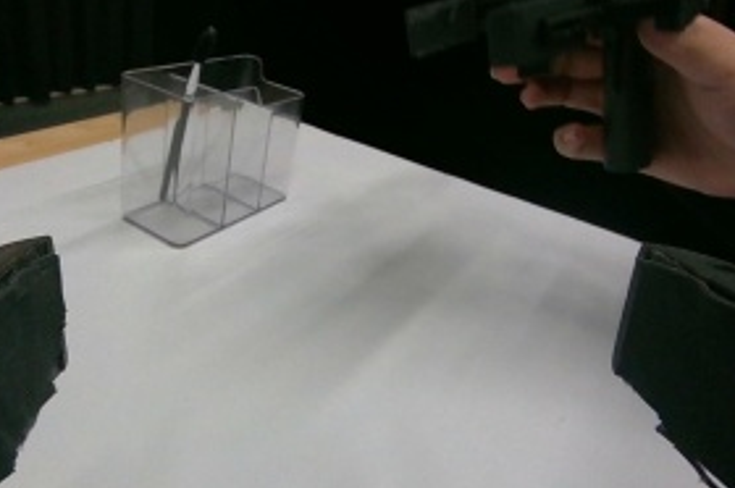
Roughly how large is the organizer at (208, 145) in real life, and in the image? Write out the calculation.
Real size: about 12.9 cm
Edges: (211, 59), (211, 234)
Size in pixels = 234 - 59 = 175 px
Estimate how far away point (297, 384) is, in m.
0.284
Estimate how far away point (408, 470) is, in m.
0.249
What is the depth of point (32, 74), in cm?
231.7
